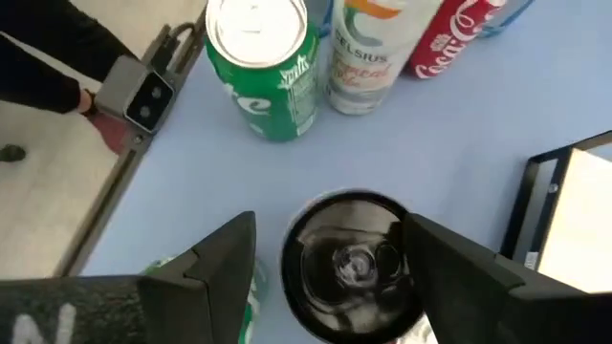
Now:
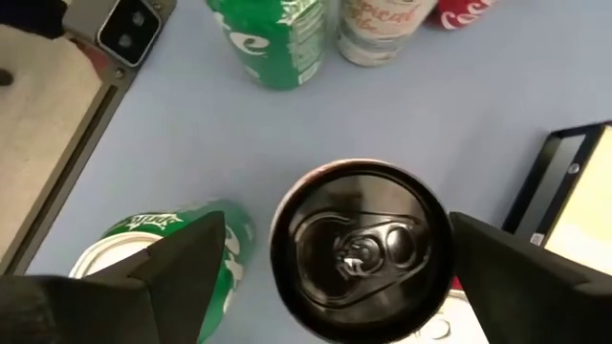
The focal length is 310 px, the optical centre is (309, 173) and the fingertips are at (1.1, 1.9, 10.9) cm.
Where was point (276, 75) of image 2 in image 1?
[278, 129]
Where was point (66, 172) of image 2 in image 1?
[95, 223]
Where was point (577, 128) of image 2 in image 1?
[549, 153]
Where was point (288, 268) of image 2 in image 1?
[295, 281]
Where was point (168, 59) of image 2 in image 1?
[182, 124]
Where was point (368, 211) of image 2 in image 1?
[360, 230]
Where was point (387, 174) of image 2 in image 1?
[374, 200]
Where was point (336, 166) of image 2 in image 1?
[332, 194]
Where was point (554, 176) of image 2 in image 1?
[538, 196]
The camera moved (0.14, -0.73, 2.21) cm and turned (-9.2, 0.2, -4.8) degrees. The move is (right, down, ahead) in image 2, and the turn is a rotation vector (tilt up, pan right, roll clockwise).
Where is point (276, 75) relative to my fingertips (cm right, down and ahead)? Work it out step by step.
Match in image 1: (278, 129)
Lens distortion: small
Without the rotation = (278, 129) rotated by (9.2, -0.2, 4.8) degrees = (282, 74)
Disparity in x = 282 − 276 = 6 px, too small to triangulate
Depth by eye ≈ 20.4 cm
Right of the camera = (x − centre x) × depth ÷ focal length = (276 − 309) × 20.4 ÷ 310 = -2.2 cm
Down from the camera = (y − centre y) × depth ÷ focal length = (75 − 173) × 20.4 ÷ 310 = -6.4 cm
Offset = (right, down, depth) − fingertips = (-2.2, -6.4, 20.4) − (1.1, 1.9, 10.9) = (-3.3, -8.3, 9.5) cm
Between the fingers? no
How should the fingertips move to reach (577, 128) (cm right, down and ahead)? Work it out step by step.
Match in image 1: (549, 153)
Lens distortion: small
Without the rotation = (549, 153) rotated by (9.2, -0.2, 4.8) degrees = (555, 123)
Disparity in x = 555 − 577 = -22 px
Pixels from centre = 555 − 309 = 246 px
Depth = (focal length × move right − pixels from centre × move ahead) ÷ disparity = (310 × 0.14 − 246 × 2.21) ÷ (-22) = (43.4 − 543.66) ÷ (-22) = -500.26 ÷ (-22) = 22.7 cm
Right of the camera ≈ 19.9 cm
Down from the camera ≈ -3.4 cm
Offset = (right, down, depth) − fingertips = (19.9, -3.4, 22.7) − (1.1, 1.9, 10.9) = (18.8, -5.3, 11.8) cm
Between the fingers? no
